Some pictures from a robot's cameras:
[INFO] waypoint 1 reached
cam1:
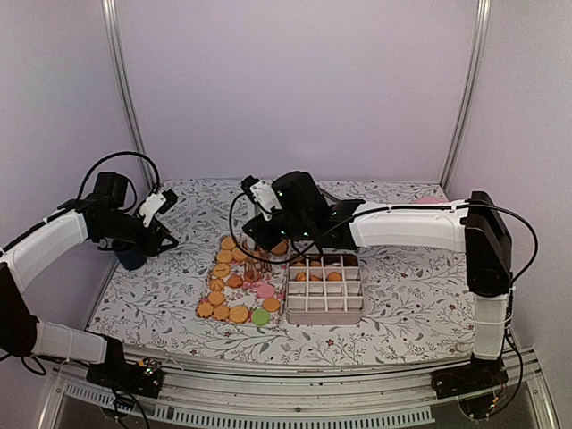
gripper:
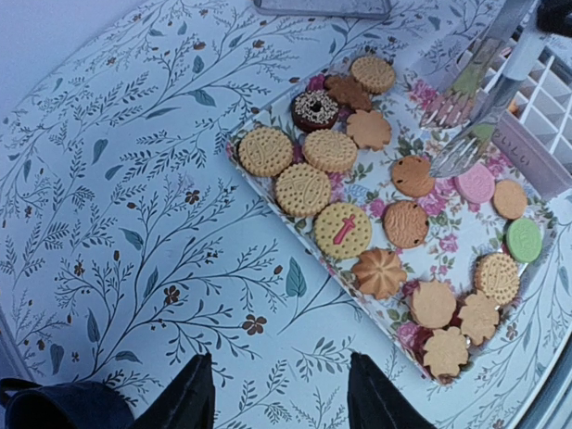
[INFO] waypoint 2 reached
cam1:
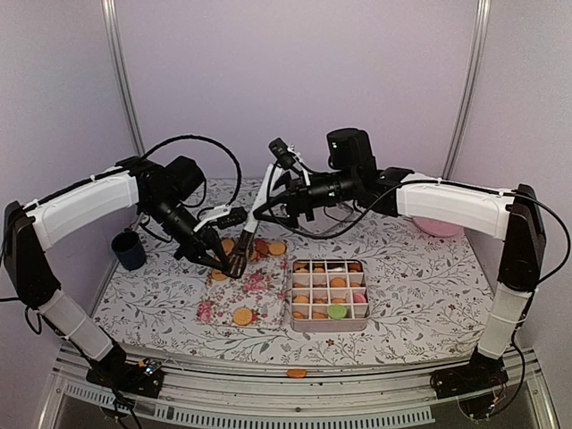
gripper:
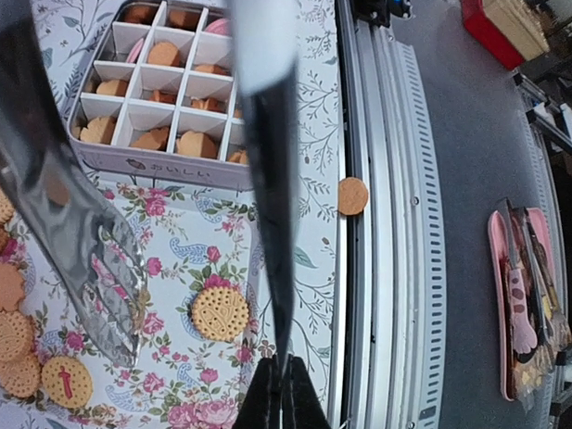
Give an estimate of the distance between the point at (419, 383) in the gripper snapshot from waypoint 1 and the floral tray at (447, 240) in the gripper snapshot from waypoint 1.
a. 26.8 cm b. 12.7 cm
b.

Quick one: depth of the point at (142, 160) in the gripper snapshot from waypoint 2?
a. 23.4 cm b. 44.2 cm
a.

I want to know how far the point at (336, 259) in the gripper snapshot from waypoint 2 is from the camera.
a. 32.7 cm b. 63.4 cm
a.

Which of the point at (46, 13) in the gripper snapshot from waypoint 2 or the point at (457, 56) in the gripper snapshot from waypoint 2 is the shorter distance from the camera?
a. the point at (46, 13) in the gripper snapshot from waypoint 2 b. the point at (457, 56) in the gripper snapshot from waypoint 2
a.

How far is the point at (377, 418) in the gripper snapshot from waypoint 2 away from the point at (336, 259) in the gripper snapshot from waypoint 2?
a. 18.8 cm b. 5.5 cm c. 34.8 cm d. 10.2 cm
a.

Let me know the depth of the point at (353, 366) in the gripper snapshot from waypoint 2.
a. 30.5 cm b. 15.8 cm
a.

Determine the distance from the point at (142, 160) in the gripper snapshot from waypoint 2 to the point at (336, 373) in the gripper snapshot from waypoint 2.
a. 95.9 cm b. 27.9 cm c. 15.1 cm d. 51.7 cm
b.

